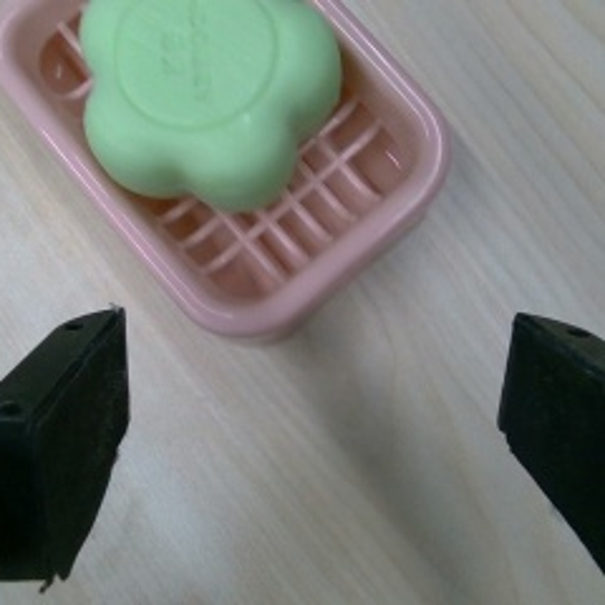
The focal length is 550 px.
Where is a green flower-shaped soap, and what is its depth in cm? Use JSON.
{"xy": [215, 69], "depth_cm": 12.4}
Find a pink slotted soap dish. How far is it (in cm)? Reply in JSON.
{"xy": [248, 268], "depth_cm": 15.8}
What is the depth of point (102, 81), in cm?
12.9
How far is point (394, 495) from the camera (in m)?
0.16
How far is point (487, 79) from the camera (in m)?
0.17
